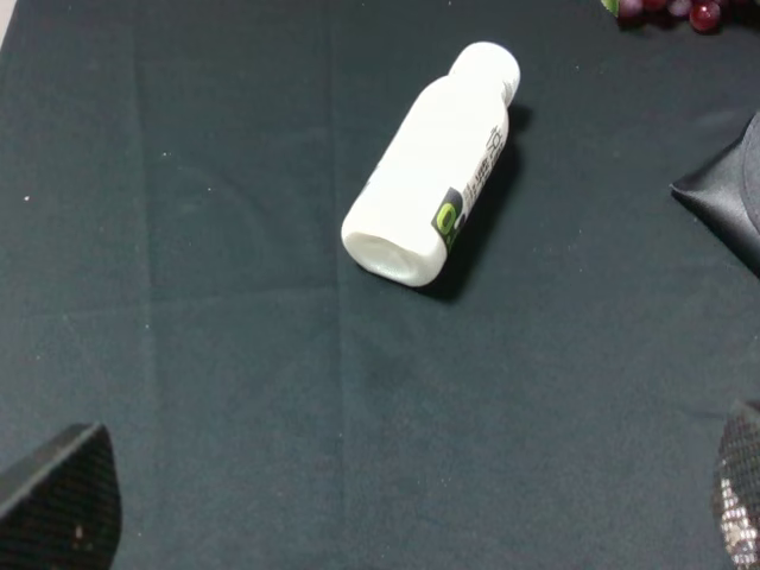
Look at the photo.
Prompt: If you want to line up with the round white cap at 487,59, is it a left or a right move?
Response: Right

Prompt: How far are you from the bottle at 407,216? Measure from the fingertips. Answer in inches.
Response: 9.9 inches

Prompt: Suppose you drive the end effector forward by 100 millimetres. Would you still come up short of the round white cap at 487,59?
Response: Yep

